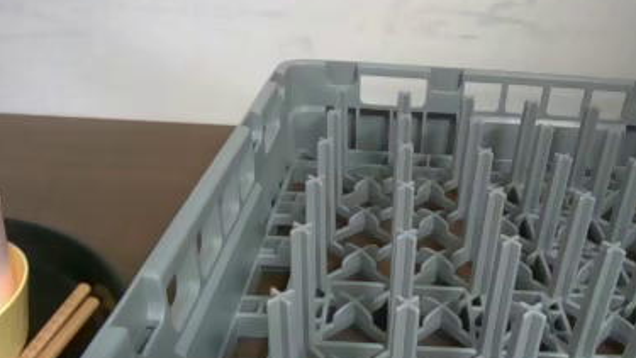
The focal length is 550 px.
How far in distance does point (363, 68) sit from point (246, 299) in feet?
0.842

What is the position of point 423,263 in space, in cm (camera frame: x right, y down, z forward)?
(7.2, 5.8, 36.9)

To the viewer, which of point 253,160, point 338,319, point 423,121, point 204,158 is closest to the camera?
point 338,319

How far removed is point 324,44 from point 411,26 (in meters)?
0.096

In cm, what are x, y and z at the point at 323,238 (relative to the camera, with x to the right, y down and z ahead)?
(0.5, 4.0, 36.9)

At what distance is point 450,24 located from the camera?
0.582 metres

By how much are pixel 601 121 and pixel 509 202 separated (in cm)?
12.5

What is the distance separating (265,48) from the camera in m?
0.616

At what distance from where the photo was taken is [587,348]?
0.291 meters

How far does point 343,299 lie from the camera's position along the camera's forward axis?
344mm

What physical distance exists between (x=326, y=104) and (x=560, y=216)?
235 millimetres

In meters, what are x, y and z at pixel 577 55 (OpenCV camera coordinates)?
(0.288, -0.138, 0.581)

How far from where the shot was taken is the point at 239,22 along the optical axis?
606 millimetres

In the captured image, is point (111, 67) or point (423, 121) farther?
point (111, 67)

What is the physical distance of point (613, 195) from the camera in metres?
0.455

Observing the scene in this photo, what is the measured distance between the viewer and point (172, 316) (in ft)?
0.827

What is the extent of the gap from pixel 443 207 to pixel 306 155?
14.3cm

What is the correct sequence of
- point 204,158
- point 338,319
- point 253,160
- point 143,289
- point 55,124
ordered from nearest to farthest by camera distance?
point 143,289 → point 338,319 → point 253,160 → point 204,158 → point 55,124

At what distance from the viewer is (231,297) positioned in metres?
0.322

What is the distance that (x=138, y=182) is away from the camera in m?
0.533

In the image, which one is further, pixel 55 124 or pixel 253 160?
pixel 55 124

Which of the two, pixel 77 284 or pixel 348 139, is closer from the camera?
pixel 77 284

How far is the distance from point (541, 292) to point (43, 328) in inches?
12.39
